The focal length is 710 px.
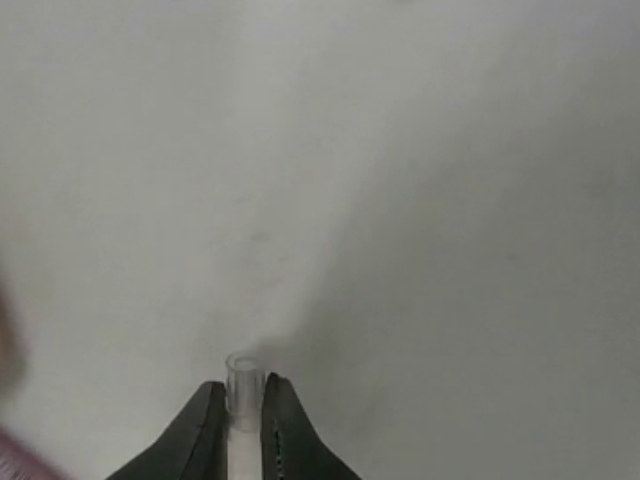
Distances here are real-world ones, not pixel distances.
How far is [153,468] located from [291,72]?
7.5cm

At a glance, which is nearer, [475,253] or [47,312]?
[475,253]

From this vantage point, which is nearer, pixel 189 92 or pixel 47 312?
pixel 189 92

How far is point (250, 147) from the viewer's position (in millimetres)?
139

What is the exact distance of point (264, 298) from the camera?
154 millimetres

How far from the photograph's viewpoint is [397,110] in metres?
0.131

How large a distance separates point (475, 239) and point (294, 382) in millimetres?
54

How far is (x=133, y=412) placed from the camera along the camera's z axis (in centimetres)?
17.7

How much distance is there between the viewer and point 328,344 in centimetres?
15.6

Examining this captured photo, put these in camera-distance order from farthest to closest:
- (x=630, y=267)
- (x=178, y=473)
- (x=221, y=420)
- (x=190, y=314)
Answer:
(x=190, y=314), (x=630, y=267), (x=221, y=420), (x=178, y=473)

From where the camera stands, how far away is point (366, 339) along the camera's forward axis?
6.03 inches

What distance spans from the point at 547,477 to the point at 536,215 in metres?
0.065

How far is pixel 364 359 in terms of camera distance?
0.156 m

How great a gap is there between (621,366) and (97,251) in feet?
0.372

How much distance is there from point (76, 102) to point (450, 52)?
0.240 ft

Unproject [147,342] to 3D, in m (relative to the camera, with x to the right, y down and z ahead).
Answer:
(-0.041, 0.025, 0.166)

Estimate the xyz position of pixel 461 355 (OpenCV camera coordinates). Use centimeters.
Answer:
(3.0, 2.5, 15.0)

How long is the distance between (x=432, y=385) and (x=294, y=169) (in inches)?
2.23

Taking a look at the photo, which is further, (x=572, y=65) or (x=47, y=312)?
(x=47, y=312)

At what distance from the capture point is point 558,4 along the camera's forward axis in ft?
0.389

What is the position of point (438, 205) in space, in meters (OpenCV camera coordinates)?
(0.022, -0.006, 0.137)

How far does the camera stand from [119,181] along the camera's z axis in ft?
0.486

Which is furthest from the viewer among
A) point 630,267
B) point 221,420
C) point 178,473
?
point 630,267
